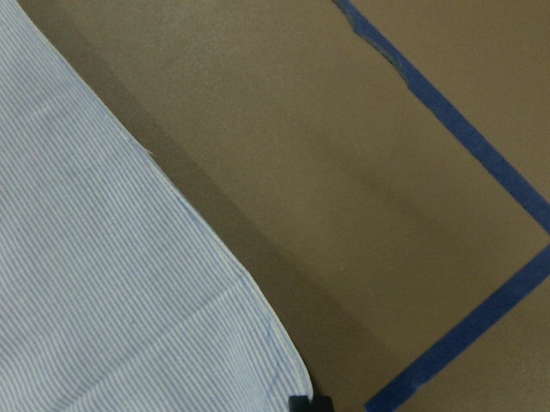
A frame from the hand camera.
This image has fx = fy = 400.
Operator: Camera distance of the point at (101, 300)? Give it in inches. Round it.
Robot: approximately 7 in
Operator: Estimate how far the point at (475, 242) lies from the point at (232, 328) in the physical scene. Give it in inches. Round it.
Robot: approximately 5 in
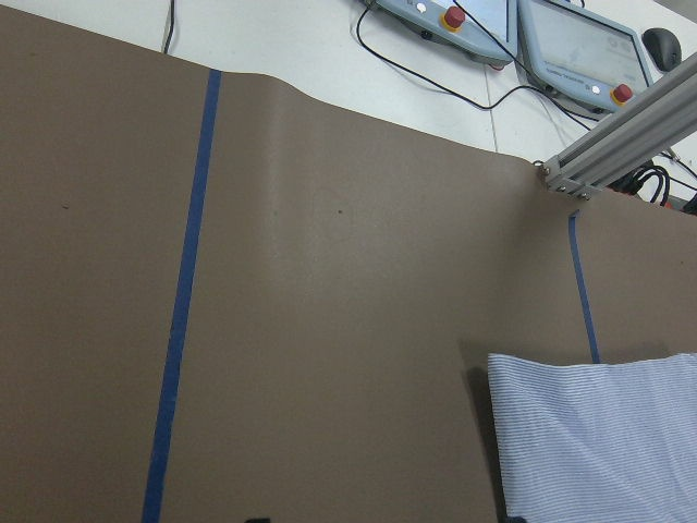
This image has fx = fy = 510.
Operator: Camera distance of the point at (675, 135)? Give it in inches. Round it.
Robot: approximately 19 in
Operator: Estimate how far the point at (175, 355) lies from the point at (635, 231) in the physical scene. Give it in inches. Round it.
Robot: approximately 22 in
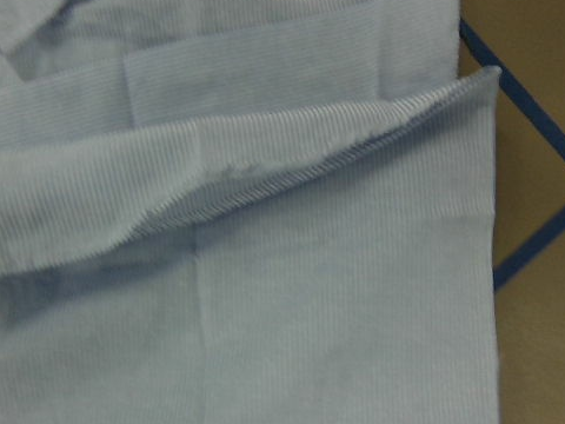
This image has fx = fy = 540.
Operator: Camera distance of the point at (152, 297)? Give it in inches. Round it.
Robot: approximately 11 in
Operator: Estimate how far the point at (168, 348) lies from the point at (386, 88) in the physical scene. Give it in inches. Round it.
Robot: approximately 7 in
